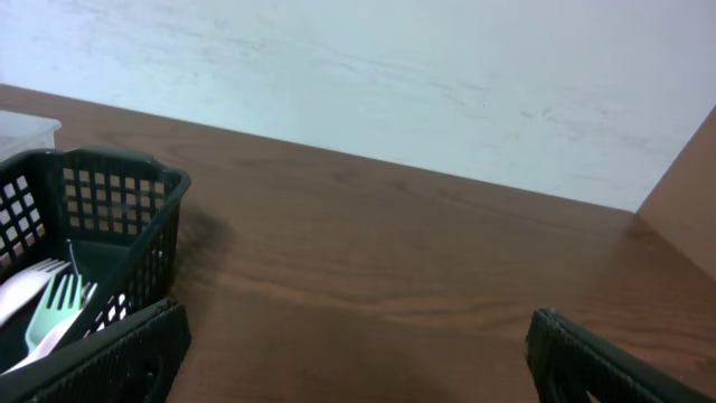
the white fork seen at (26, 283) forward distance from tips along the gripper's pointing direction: 14 cm
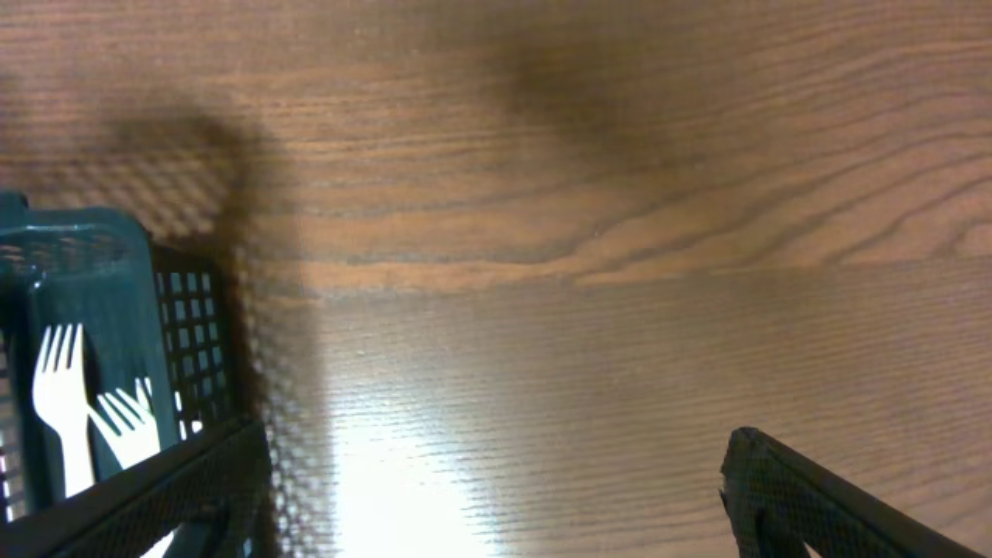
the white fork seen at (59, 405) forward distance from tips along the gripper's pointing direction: 13 cm
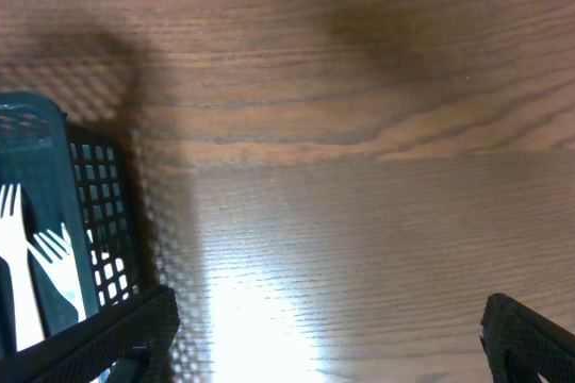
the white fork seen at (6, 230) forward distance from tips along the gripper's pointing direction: 14 cm
